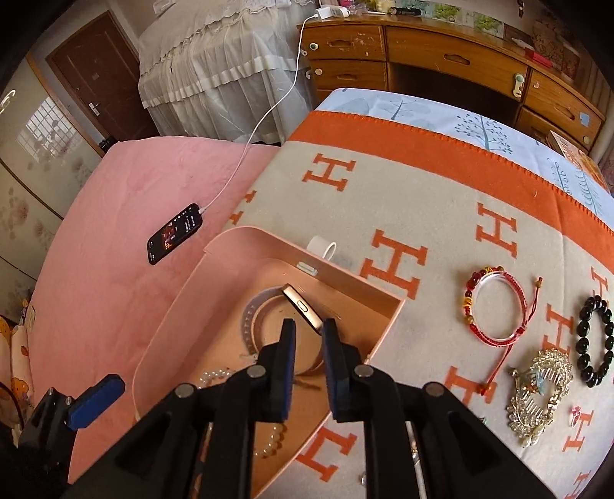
> Is distance camera to the surface at x=167, y=380 smaller than 0.1 m? Answer yes or no.
No.
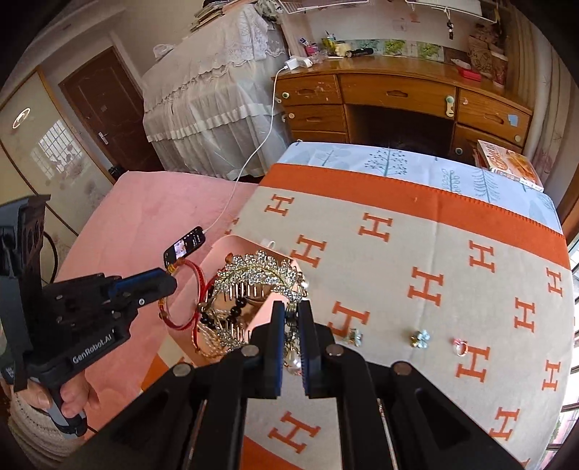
> Is distance camera to the surface at x=293, y=299 smaller than 0.07 m? Answer yes or no.
No.
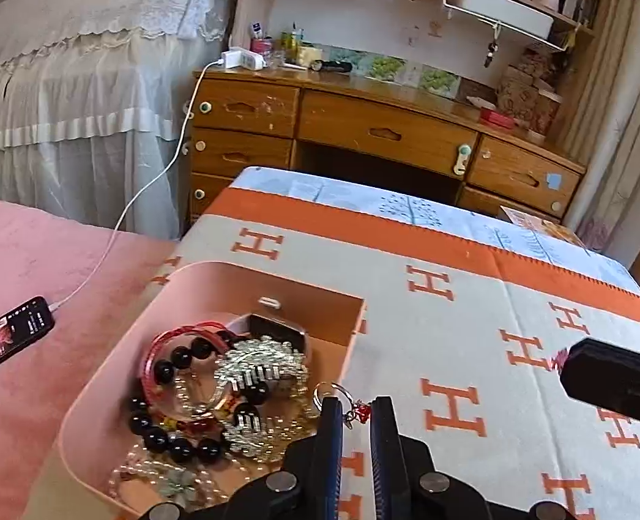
> Is distance camera to the surface at x=307, y=447 smaller than 0.065 m? Answer yes or no.
No.
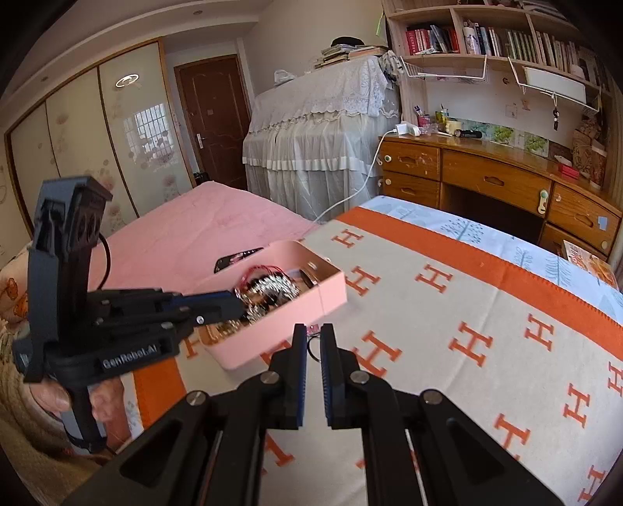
> Is distance camera to the surface at x=191, y=175 smaller than 1.1 m? Answer yes or no.
No.
